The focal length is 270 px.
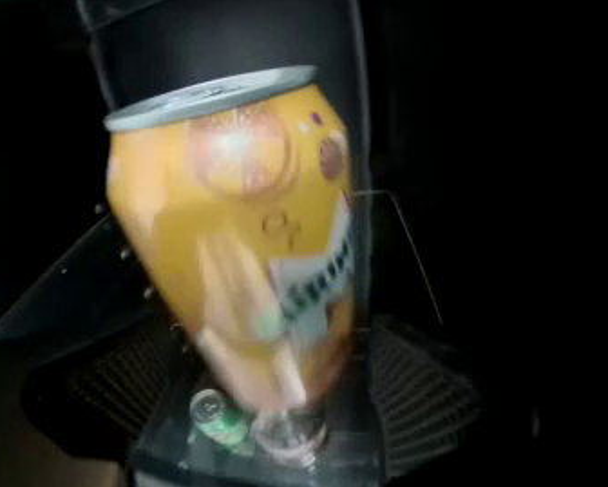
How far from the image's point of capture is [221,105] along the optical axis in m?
0.050

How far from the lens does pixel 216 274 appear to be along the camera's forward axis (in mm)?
62

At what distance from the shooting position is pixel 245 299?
0.215ft

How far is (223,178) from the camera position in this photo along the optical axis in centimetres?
5.2

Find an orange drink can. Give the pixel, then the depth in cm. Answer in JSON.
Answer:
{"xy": [232, 210], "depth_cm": 5.5}

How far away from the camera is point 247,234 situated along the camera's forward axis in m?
0.058

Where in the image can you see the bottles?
[218, 420]
